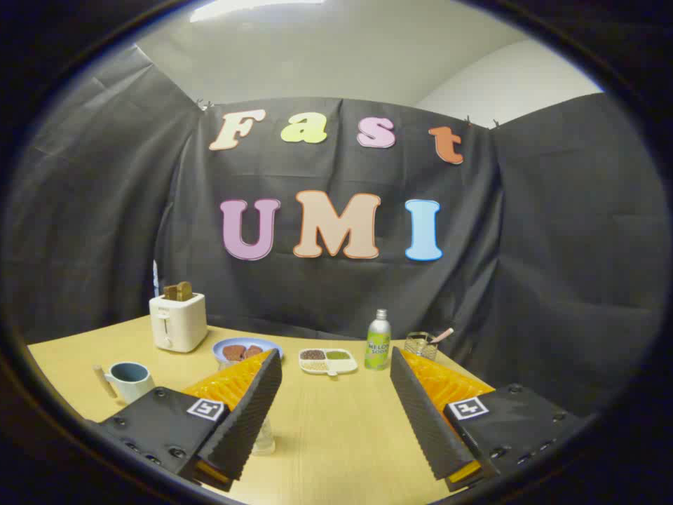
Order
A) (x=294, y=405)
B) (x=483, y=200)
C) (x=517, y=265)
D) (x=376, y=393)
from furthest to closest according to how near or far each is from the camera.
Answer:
(x=483, y=200), (x=517, y=265), (x=376, y=393), (x=294, y=405)

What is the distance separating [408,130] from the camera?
101.4cm

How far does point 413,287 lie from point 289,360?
1.998 ft

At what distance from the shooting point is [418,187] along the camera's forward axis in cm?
97.8

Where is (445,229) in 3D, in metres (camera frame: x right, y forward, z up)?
(0.488, 0.948, 0.122)

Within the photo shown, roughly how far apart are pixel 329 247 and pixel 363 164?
0.472 m

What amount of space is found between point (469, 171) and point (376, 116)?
0.593m

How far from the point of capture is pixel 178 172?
1001 mm

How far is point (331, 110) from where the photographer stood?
1.027m

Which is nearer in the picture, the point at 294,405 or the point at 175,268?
the point at 294,405

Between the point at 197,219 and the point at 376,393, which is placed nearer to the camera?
the point at 376,393

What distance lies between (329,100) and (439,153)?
703 millimetres

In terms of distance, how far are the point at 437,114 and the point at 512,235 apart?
90.4 centimetres

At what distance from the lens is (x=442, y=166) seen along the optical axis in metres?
0.989

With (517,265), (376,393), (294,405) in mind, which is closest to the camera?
(294,405)

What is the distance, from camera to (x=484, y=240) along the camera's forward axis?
0.903m

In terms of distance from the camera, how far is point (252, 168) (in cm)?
100.4

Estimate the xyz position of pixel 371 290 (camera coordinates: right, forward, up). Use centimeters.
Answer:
(14.5, 94.0, -17.9)

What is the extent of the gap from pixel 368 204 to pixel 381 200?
66mm

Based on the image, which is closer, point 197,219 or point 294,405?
point 294,405

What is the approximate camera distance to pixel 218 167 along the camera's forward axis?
1.011m

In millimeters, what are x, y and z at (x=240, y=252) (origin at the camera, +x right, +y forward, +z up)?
(-436, 977, 5)

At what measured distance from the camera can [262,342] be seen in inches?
24.68
